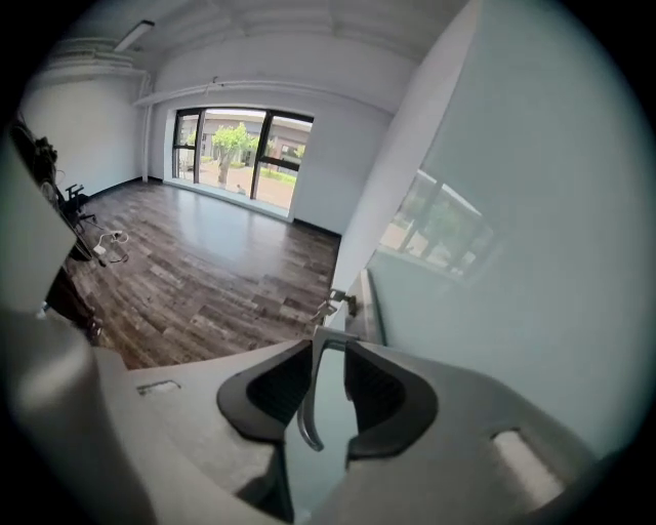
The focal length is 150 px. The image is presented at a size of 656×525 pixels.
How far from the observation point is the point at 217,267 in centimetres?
140.0

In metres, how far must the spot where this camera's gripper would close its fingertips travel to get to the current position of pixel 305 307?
1.409

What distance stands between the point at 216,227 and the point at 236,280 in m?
1.078

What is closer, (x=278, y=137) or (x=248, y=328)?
(x=248, y=328)

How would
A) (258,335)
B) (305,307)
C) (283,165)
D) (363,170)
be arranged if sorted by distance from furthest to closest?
(283,165) > (363,170) > (305,307) > (258,335)

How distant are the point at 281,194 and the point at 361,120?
179.8cm

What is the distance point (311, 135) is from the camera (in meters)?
1.946

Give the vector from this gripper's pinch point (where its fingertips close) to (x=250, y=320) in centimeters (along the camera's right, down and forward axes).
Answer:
(-63.5, 42.2, 103.1)

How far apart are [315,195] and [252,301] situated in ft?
6.167

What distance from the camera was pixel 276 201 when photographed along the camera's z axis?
2.752 meters

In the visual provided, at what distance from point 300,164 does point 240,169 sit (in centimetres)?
135.6

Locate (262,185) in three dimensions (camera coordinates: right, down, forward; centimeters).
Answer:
(-127.1, -147.2, 264.6)

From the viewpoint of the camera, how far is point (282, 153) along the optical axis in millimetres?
2278

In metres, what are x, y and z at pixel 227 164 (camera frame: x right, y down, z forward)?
(-2.064, -1.968, 2.480)

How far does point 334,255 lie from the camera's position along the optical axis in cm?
227.7

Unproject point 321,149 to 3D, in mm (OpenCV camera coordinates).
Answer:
(-122, -1689, 2013)

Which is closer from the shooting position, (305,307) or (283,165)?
(305,307)

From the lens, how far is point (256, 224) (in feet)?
7.511

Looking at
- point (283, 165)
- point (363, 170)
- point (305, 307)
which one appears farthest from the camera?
point (283, 165)

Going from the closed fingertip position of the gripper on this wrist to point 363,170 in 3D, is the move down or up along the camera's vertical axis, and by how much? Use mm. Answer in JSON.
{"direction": "up", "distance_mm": 1380}

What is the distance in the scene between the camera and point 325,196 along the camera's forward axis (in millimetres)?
2361

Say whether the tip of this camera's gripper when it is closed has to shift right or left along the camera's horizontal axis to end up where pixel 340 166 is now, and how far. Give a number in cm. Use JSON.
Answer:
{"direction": "right", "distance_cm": 17.4}

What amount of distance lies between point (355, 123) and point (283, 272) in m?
2.234

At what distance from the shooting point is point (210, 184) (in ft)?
8.862

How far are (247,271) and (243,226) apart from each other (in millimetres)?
977

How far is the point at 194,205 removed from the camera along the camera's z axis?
6.818ft

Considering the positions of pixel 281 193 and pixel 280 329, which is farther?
pixel 281 193
